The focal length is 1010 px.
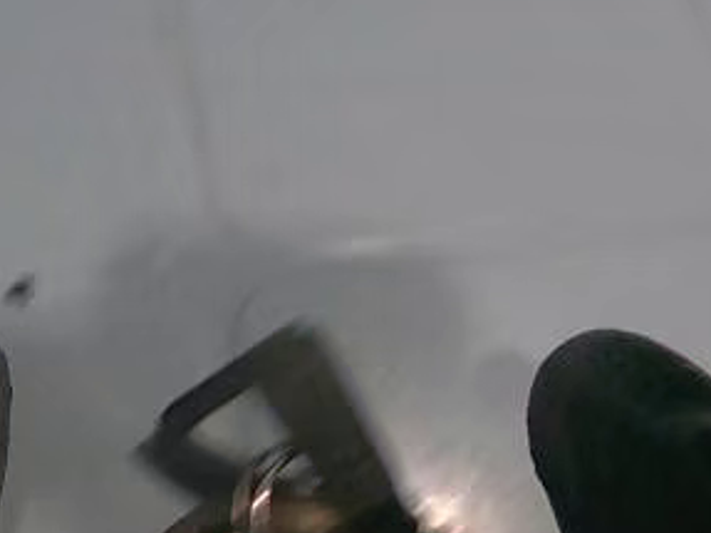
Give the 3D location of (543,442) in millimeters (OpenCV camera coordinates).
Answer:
(18, 17, 102)

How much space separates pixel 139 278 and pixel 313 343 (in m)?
0.024

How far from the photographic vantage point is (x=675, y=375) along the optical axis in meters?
0.091

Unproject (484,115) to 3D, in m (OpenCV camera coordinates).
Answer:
(0.021, -0.025, 0.174)

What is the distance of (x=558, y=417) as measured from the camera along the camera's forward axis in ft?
0.326

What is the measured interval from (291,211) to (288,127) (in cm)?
1.8

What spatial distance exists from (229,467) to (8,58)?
0.077 metres

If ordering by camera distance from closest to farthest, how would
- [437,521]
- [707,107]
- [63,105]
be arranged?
[437,521] → [63,105] → [707,107]

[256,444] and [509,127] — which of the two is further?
[509,127]

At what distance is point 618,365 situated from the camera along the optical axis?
0.313 ft

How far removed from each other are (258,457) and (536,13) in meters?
0.118

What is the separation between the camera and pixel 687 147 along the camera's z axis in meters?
0.183

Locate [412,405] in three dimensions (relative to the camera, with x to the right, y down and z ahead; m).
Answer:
(0.007, 0.017, 0.127)

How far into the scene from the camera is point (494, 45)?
0.189 meters

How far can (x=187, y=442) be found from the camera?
114 millimetres

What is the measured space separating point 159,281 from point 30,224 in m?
0.019

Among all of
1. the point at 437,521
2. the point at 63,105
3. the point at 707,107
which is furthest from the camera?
the point at 707,107

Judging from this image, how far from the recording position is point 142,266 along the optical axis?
5.13 inches

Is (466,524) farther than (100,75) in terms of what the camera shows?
No

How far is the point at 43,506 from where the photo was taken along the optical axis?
0.104 meters

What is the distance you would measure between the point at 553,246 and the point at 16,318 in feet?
0.263

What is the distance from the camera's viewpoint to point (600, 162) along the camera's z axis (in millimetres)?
174

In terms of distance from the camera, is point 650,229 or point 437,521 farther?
point 650,229
